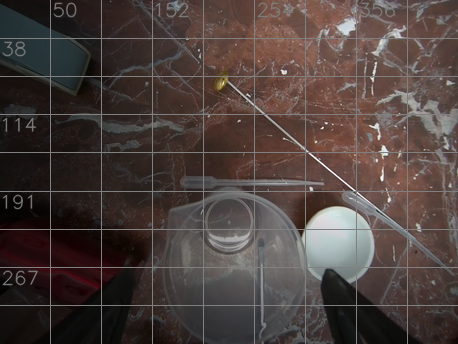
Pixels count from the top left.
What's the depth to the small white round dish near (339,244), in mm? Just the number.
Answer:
184
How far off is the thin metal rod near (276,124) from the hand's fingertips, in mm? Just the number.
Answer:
144
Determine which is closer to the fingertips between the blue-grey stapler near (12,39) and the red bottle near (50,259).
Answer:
red bottle
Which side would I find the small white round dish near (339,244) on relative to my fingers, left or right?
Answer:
right
